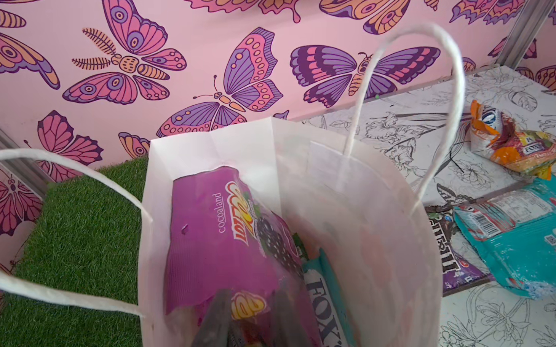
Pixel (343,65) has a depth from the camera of sixty centimetres.
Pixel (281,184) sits twenty-eight centimetres from the camera.
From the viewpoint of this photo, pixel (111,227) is forty-seven centimetres away.
